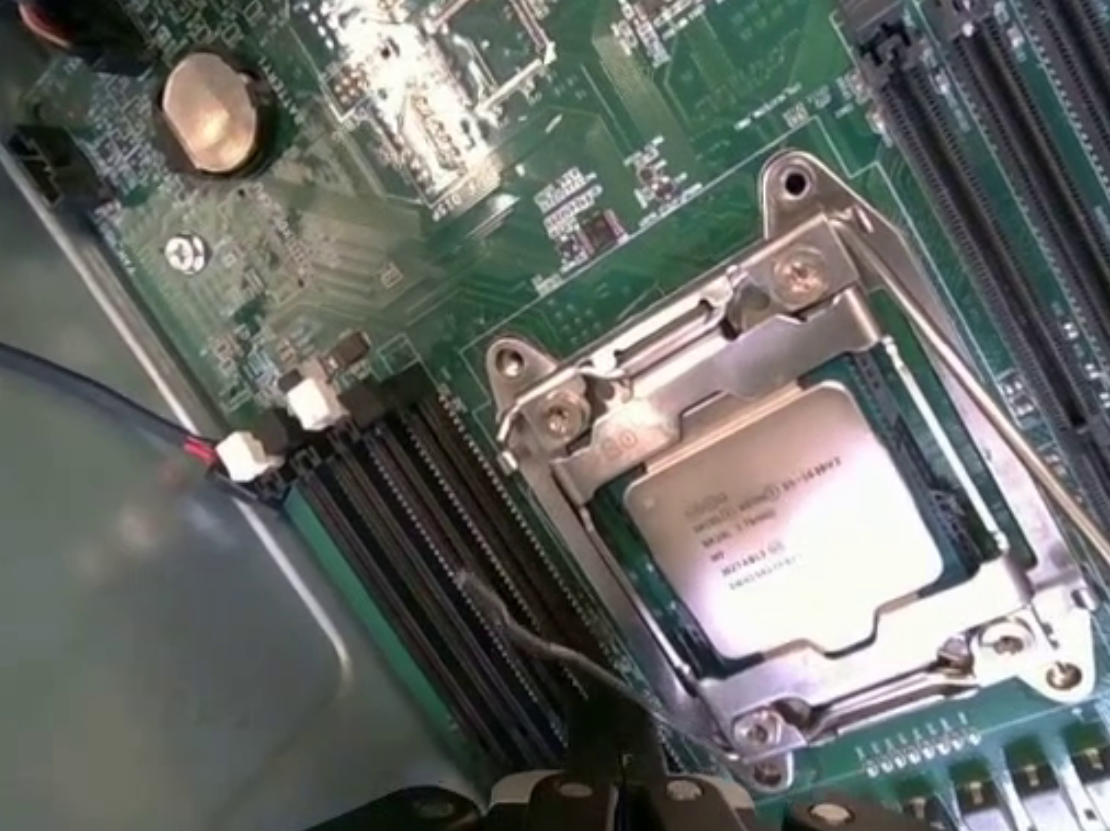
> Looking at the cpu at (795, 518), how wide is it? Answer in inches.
1.7 in
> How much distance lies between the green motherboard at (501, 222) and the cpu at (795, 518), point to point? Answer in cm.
7.2 cm
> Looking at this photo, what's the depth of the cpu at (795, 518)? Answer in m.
0.145 m
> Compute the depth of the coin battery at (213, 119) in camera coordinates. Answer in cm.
15.5 cm
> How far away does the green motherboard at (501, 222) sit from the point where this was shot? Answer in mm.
151 mm
